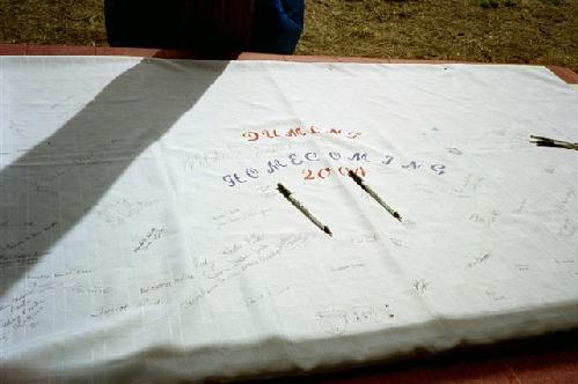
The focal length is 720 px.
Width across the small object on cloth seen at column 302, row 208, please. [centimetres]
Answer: 0.9 centimetres
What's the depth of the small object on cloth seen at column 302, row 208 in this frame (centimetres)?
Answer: 106.3 centimetres
